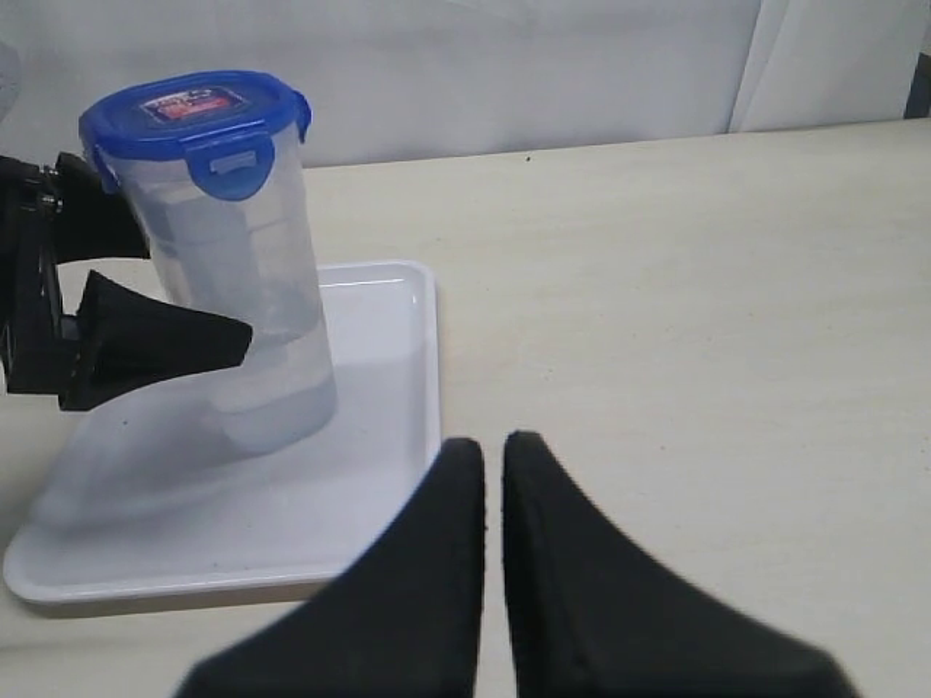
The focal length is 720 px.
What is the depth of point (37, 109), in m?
0.661
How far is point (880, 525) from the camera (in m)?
0.328
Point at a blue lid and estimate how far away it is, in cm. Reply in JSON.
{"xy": [214, 119], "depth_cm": 28.6}
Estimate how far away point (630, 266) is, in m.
0.521
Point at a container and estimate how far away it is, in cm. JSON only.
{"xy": [198, 149], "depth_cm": 27.6}
